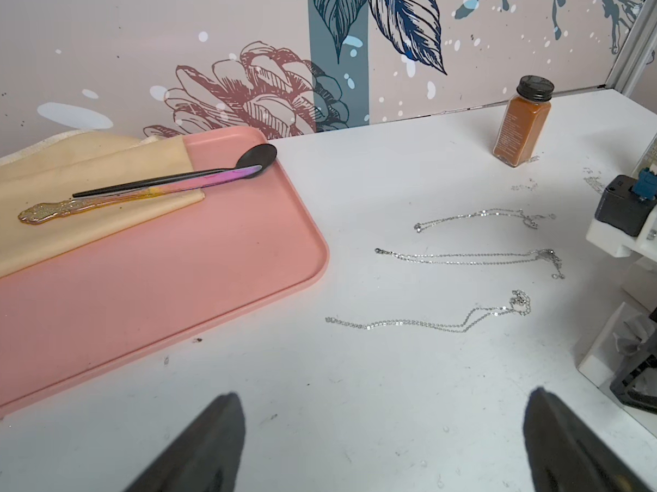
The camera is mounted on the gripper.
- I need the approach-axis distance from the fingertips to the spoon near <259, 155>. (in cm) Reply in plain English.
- Depth-wise, along the approach, the spoon near <259, 155> lies in front of the fingers by 35.6 centimeters.
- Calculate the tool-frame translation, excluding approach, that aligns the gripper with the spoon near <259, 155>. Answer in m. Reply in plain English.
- The in-plane displacement from the gripper axis to the spoon near <259, 155> amounts to 0.147 meters left and 0.065 meters down.
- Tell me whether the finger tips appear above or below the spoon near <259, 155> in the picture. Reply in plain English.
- In the picture, the finger tips are below the spoon near <259, 155>.
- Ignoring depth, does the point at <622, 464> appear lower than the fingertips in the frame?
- Yes.
